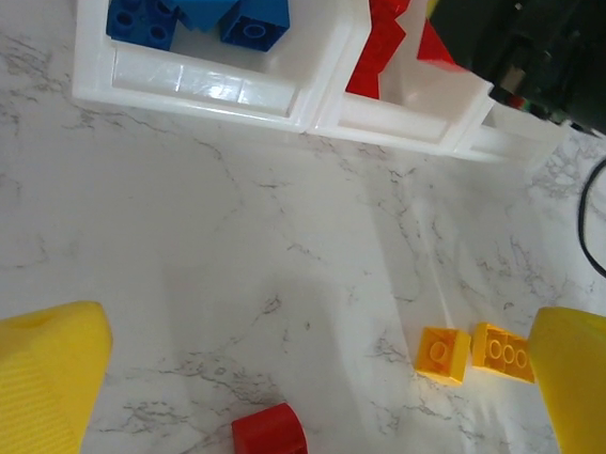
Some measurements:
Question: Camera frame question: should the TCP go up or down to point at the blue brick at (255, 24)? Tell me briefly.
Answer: Looks like up.

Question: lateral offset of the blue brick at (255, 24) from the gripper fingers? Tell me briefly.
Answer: For the blue brick at (255, 24): 3.9 cm to the left.

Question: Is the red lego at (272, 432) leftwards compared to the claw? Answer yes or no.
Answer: yes

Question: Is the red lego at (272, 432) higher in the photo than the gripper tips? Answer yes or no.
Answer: No.

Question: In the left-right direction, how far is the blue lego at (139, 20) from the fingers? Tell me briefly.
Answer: Approximately 9.2 cm to the left.

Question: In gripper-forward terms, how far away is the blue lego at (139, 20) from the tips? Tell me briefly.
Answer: Close to 15.4 cm.

